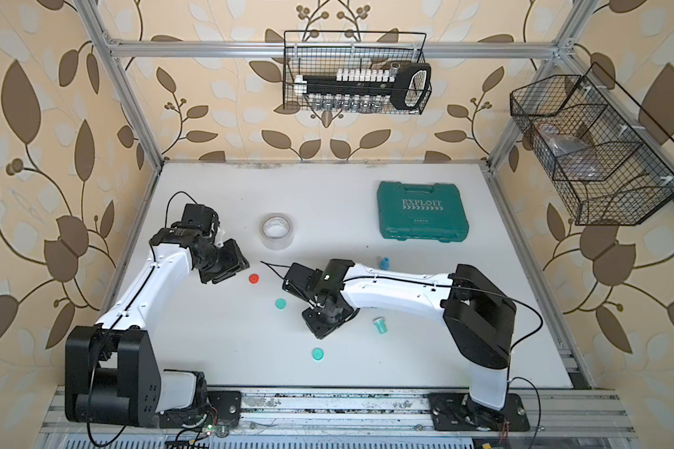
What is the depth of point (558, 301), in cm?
95.8
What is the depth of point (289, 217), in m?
1.06
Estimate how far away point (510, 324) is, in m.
0.50
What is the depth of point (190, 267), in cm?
60.2
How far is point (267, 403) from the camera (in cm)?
76.6
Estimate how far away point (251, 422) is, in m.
0.74
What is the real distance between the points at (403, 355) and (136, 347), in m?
0.63
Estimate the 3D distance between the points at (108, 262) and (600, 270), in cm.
126.8
